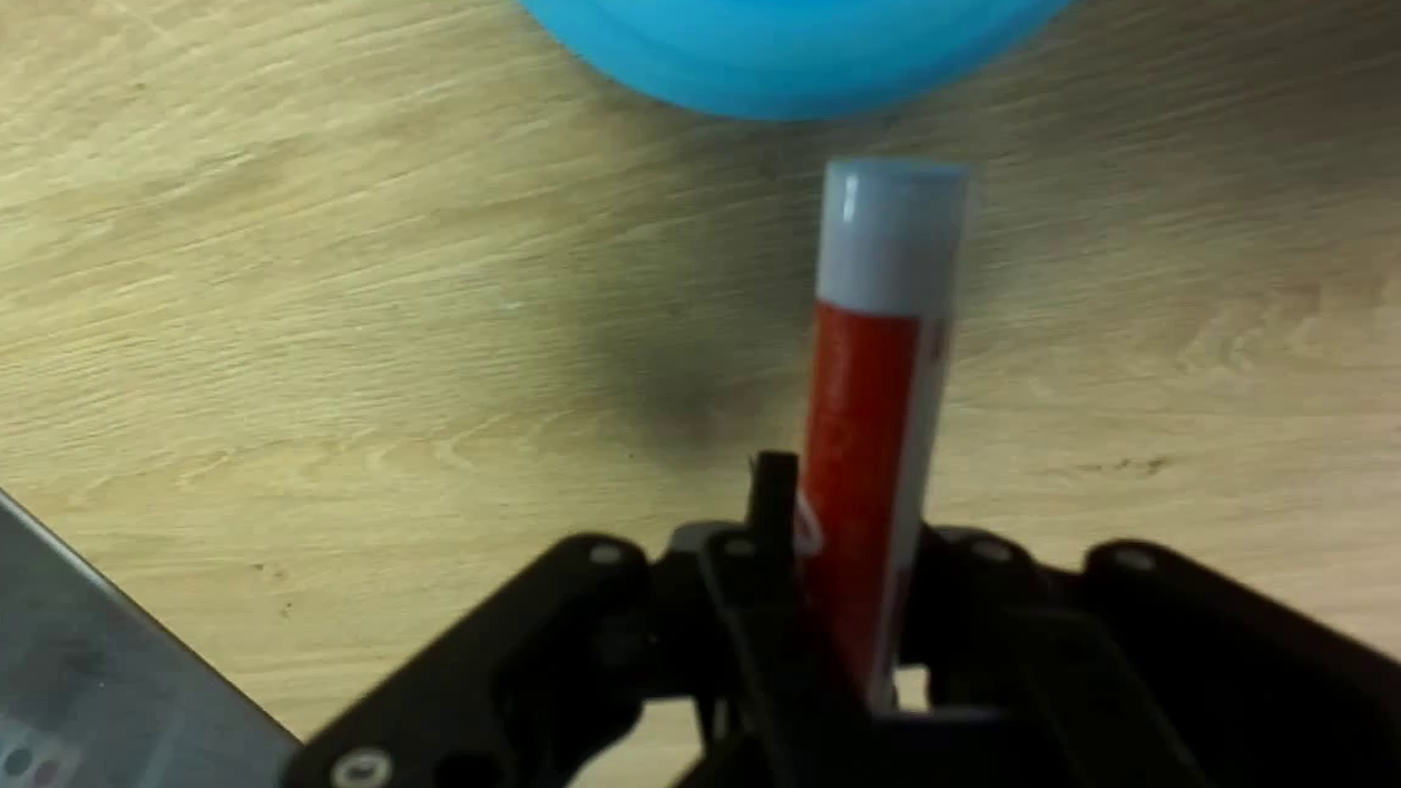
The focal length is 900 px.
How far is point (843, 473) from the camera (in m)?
0.12
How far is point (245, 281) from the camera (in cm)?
25.7
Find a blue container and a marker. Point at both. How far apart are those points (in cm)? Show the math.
Blue container: at (801, 58), depth ~ 13.0 cm
Marker: at (869, 413), depth ~ 12.0 cm
Offset in the image plane ~ 5.2 cm
Depth offset = 13.0 - 12.0 = 1.0 cm
Distance = sqrt(offset in the image plane**2 + depth offset**2) = sqrt(5.2**2 + 1.0**2) = 5.3 cm
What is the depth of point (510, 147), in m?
0.22
